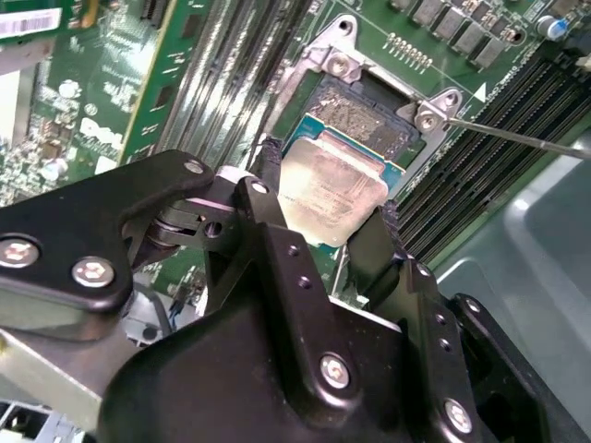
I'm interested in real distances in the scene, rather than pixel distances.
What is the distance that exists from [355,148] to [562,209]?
104 mm

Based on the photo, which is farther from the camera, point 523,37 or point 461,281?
point 461,281

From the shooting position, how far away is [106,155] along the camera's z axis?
0.182 meters

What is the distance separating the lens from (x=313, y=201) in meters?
0.146

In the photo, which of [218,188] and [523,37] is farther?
[523,37]

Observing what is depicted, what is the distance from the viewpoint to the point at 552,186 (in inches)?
6.85

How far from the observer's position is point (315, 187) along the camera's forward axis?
14.2cm

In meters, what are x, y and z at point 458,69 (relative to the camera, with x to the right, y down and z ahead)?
(0.069, -0.063, 0.152)

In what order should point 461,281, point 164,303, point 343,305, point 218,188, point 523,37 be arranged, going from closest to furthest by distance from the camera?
point 343,305, point 218,188, point 523,37, point 461,281, point 164,303

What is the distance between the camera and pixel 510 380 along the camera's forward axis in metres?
0.091

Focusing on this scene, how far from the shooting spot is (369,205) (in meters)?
0.146

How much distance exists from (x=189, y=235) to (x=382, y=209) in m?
0.079

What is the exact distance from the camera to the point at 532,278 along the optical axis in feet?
0.528

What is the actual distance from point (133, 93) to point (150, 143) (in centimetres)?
2.4

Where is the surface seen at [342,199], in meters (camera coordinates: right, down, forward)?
(0.019, -0.008, 0.145)

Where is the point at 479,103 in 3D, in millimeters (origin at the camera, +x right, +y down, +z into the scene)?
(82, -51, 160)

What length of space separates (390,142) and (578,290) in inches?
3.78

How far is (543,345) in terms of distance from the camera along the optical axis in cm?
14.3

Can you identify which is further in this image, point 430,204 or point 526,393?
point 430,204

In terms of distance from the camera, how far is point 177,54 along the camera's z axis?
137 millimetres

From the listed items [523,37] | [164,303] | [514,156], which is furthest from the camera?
[164,303]

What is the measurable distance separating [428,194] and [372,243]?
61mm

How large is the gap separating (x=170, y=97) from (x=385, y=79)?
0.090 metres
